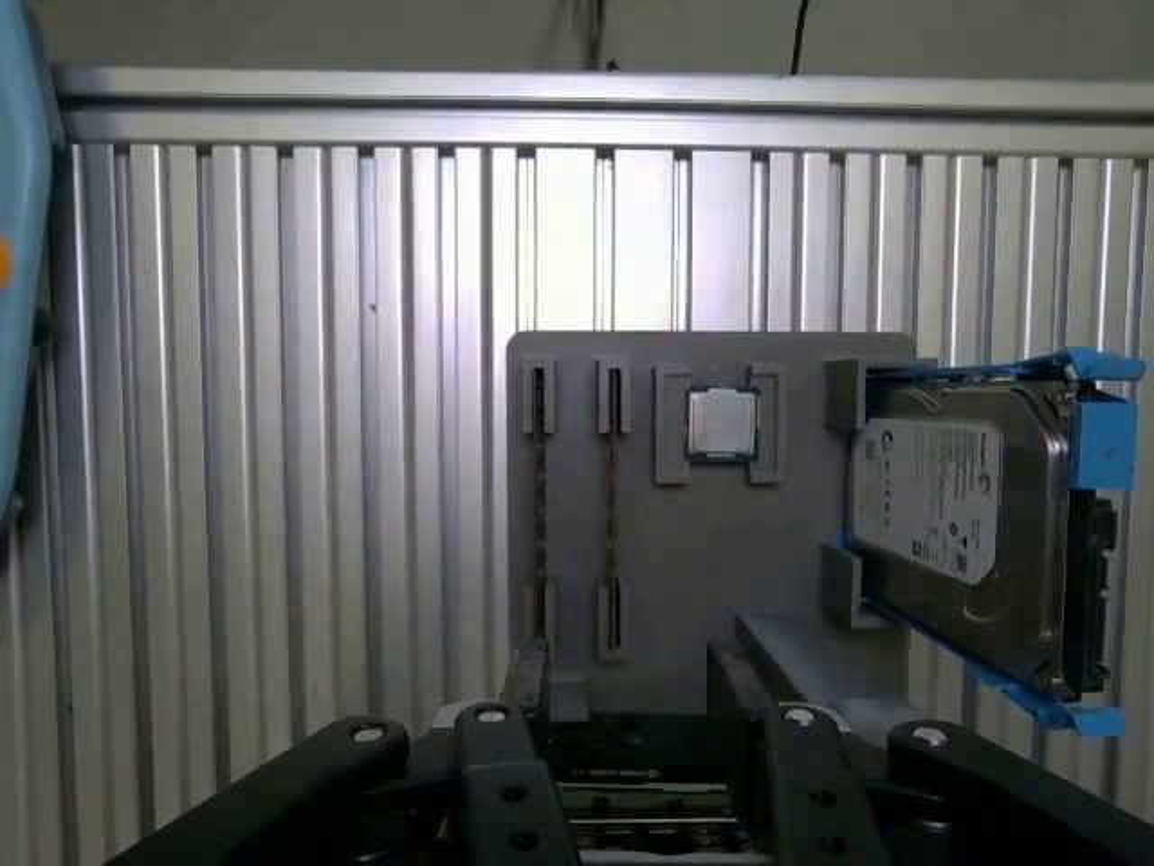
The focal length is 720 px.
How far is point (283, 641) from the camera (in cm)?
36.5
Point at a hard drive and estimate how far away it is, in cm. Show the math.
Position in the image: (976, 536)
Endpoints: (977, 659), (986, 382)
Apparent size = √((986 − 977)² + (659 − 382)²) = 277 px
Actual size ≈ 10.0 cm
Distance from the camera = focal length × actual size / apparent size = 720 × 10.0 / 277 = 26.0 cm
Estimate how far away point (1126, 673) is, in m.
0.378
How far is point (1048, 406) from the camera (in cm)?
22.0
